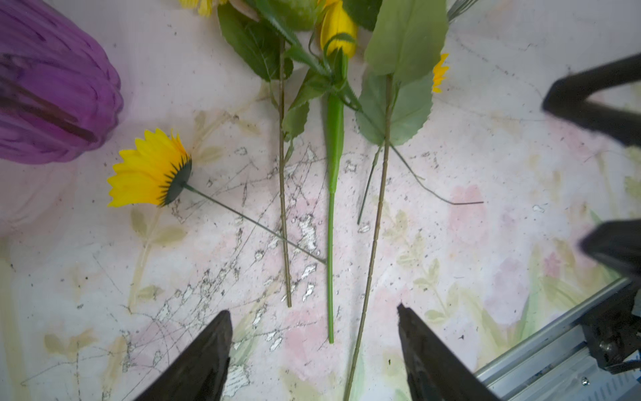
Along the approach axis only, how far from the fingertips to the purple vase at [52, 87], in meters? That'd be 0.090 meters.
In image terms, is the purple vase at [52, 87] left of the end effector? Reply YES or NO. YES
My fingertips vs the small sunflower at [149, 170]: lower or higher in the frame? The fingertips are lower in the frame.
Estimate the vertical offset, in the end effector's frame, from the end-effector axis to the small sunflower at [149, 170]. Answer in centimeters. It's 2.9 centimeters up.
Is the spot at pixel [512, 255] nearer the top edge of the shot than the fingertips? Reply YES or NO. YES.
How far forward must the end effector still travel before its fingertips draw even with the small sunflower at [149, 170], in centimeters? The small sunflower at [149, 170]: 9.1 centimeters.
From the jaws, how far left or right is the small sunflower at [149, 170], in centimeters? Close to 12.1 centimeters left.
